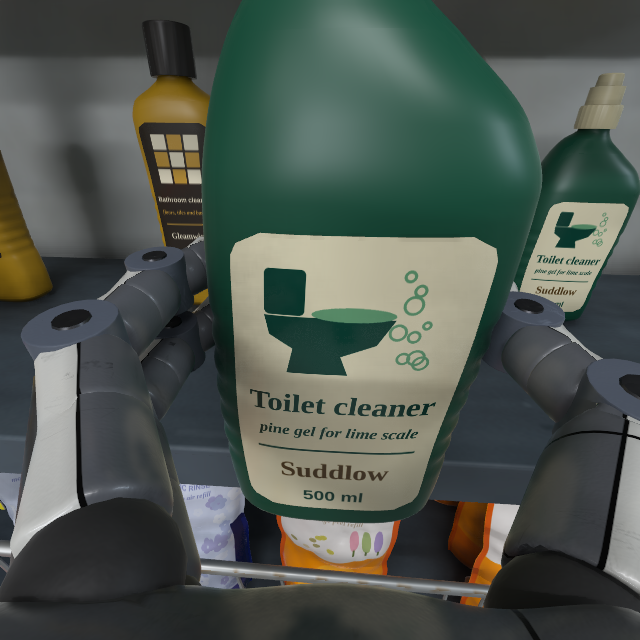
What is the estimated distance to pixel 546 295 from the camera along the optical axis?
0.347 metres

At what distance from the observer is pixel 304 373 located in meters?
0.100

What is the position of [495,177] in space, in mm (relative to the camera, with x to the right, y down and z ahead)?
(37, -30, 74)

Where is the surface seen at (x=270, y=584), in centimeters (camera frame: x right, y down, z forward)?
(-6.5, 34.8, 46.2)

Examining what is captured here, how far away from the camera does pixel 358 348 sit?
94mm

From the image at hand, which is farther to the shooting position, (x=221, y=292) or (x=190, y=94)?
(x=190, y=94)

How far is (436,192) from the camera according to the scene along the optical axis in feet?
0.244

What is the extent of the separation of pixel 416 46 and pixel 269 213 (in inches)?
1.70

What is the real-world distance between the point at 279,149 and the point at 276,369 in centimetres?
5.7

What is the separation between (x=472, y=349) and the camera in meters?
0.098

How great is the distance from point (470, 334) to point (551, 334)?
1.9 cm

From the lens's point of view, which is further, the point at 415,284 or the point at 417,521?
the point at 417,521

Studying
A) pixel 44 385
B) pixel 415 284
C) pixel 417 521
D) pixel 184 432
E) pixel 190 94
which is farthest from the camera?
pixel 417 521

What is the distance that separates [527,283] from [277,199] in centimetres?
34.3

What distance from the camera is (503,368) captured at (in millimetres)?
103

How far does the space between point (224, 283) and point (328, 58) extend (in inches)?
2.17

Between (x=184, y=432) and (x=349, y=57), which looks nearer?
(x=349, y=57)

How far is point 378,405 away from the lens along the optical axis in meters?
0.104

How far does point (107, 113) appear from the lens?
453 millimetres

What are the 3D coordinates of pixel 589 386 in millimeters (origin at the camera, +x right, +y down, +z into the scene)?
(56, 14, 74)

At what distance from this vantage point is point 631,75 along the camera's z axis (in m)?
0.402

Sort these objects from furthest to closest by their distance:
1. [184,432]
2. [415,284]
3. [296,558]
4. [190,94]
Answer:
[296,558] > [190,94] > [184,432] > [415,284]

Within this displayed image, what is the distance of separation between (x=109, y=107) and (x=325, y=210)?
0.523 meters
